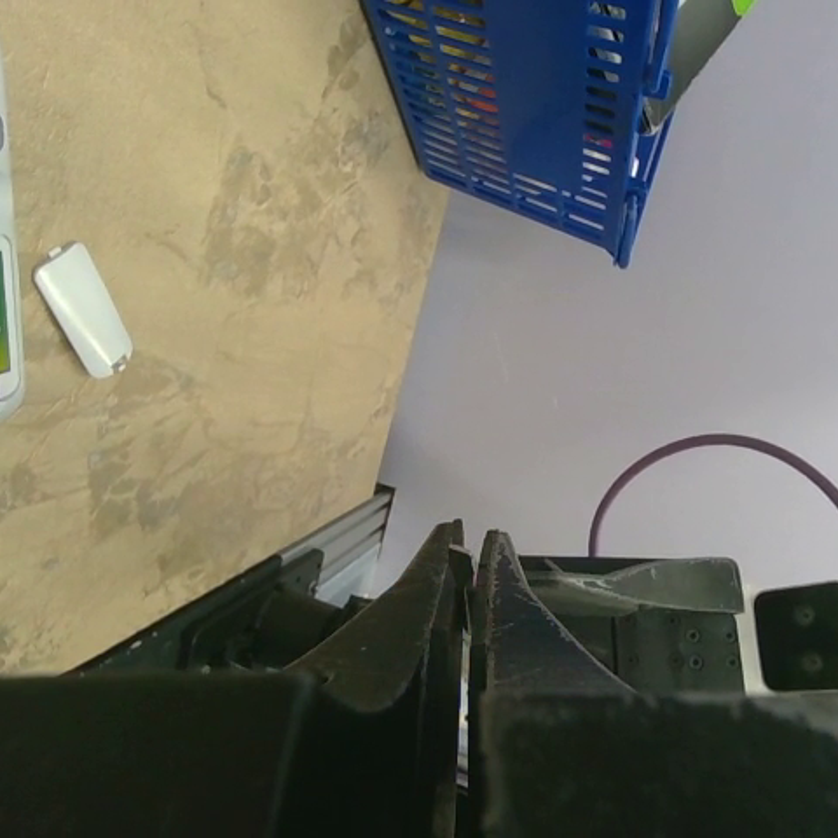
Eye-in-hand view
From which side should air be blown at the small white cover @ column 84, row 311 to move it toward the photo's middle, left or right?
Left
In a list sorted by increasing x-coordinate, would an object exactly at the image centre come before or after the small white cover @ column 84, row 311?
After
